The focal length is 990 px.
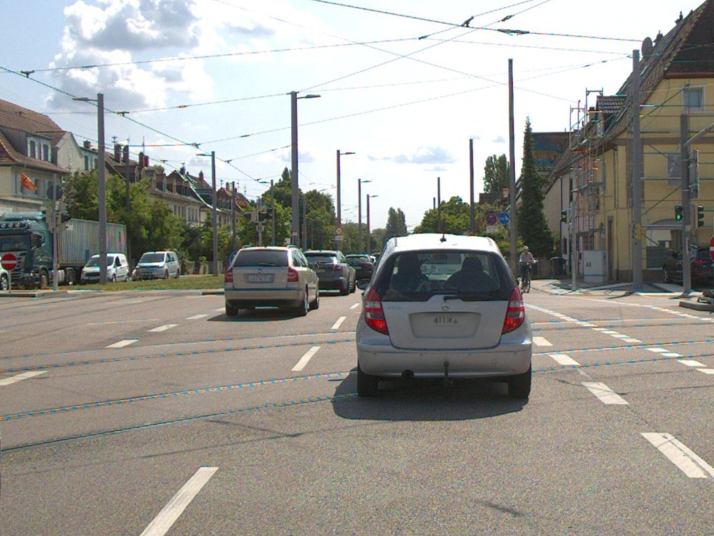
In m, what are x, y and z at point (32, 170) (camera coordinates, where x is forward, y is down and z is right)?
(76.86, -7.08, -24.52)

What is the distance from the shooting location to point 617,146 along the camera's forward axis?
4388cm

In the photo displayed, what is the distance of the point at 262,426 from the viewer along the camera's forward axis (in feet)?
27.4

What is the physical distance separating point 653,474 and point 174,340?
1111 centimetres

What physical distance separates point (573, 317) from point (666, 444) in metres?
13.7

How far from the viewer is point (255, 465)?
6969 mm

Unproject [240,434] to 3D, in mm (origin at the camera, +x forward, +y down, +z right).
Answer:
(7992, 1265, -924)

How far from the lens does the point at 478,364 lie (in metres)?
8.94

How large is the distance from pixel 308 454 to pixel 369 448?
0.51 metres

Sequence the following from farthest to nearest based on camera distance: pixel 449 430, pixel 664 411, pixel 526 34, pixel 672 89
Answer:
pixel 672 89 → pixel 526 34 → pixel 664 411 → pixel 449 430

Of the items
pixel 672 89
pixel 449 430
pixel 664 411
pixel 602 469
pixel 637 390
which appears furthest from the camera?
pixel 672 89

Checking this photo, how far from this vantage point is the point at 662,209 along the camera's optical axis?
143ft

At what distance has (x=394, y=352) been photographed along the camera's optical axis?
354 inches

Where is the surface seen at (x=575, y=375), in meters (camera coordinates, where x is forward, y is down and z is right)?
(11.43, 1.20, 2.56)

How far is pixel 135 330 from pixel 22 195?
63043 millimetres

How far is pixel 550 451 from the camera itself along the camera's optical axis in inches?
287

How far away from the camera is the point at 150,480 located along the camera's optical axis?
650 centimetres

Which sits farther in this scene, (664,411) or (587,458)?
(664,411)

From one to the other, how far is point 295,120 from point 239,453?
135 feet

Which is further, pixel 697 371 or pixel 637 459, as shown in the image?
pixel 697 371

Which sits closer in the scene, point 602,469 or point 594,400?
point 602,469

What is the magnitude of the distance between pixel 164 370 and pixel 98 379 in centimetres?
99

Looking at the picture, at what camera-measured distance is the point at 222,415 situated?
876 cm
